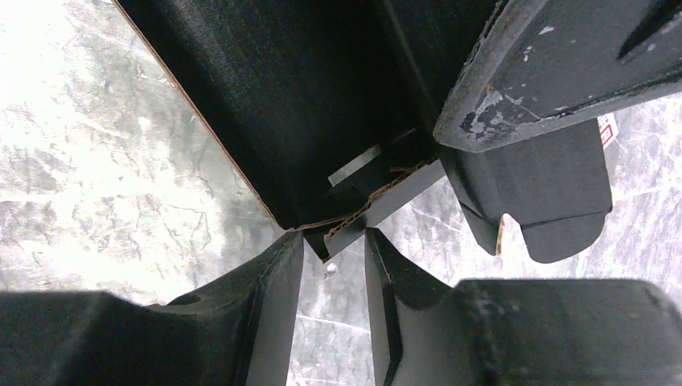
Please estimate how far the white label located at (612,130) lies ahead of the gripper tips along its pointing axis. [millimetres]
108 millimetres
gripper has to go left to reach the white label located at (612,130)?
no
